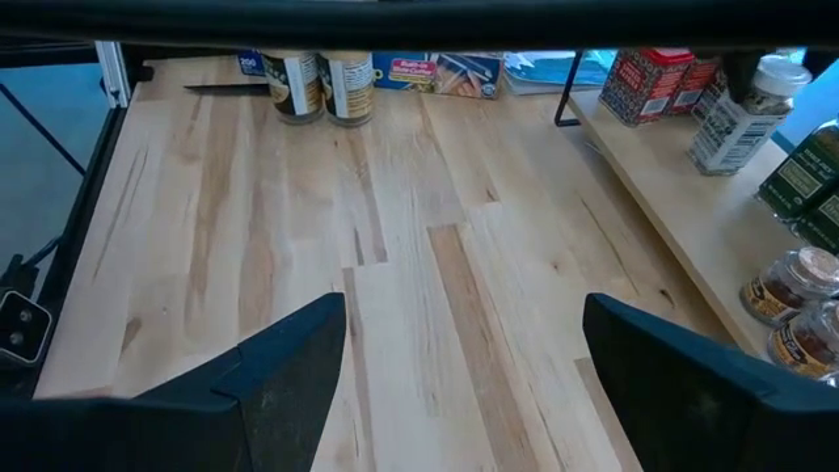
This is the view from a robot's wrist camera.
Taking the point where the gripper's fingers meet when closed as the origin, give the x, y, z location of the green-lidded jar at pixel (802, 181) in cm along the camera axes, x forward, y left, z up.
26.0, -32.0, 6.9
